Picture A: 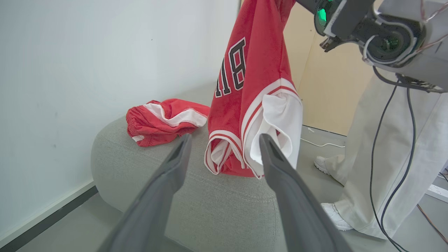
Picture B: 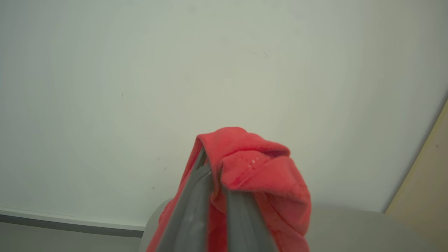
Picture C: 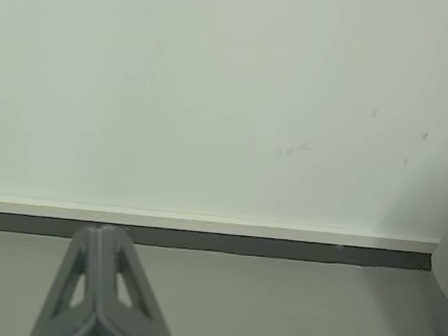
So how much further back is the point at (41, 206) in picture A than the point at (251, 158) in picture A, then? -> The gap is 25.6 centimetres.
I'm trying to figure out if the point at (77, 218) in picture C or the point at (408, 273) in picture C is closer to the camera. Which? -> The nearer one is the point at (77, 218) in picture C.
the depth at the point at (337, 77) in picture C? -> That's 76.5 centimetres.
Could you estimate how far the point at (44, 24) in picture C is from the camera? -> Maybe 63.5 centimetres.
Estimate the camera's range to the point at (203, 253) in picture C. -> Looks like 86.8 centimetres.
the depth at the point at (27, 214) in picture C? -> 76.0 centimetres or so.
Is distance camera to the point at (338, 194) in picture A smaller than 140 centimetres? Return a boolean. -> true
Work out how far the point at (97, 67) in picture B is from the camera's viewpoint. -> 51.7 centimetres.
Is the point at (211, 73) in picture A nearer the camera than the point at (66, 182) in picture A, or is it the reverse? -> That's the point at (66, 182) in picture A.
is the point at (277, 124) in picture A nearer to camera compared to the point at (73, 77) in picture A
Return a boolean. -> true
